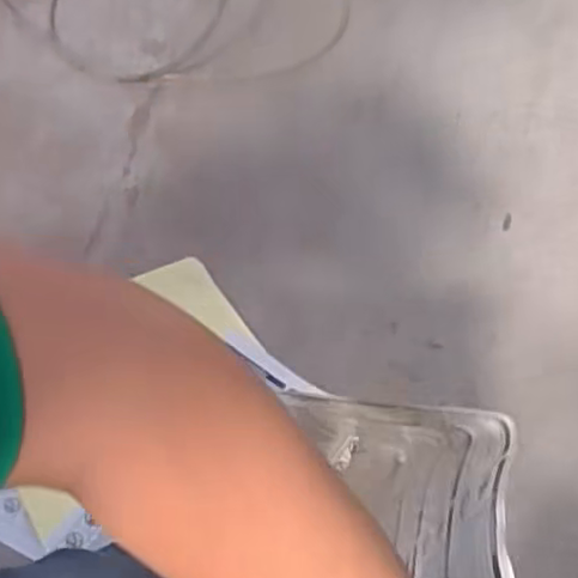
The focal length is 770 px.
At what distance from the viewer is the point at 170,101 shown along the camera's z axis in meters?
1.131

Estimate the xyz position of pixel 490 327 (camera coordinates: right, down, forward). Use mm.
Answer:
(218, 45, 885)

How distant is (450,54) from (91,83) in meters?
0.527

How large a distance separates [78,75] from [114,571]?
3.167 feet

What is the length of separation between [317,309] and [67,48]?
639 mm

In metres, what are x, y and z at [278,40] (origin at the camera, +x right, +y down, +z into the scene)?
(-0.023, -0.372, 1.209)

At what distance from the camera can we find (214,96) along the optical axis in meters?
1.152

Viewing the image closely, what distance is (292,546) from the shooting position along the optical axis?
239mm

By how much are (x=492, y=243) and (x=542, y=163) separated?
0.151 meters

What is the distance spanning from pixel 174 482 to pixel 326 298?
724 mm

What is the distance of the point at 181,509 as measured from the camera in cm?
22.5

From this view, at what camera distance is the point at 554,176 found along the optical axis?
3.534 ft

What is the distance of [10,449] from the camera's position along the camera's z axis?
195 mm

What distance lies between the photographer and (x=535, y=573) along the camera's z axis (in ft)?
2.446

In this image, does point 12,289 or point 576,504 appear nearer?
point 12,289

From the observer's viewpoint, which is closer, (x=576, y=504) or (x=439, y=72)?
(x=576, y=504)

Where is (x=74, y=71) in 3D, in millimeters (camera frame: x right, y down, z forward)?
(-319, -318, 1139)

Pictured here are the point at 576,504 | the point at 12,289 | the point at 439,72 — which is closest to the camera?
the point at 12,289

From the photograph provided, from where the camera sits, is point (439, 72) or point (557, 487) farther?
point (439, 72)

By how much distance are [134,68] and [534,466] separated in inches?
31.01

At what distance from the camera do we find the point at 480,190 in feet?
3.466

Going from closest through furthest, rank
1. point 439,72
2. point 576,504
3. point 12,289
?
point 12,289 → point 576,504 → point 439,72

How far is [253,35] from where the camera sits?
1.210 metres
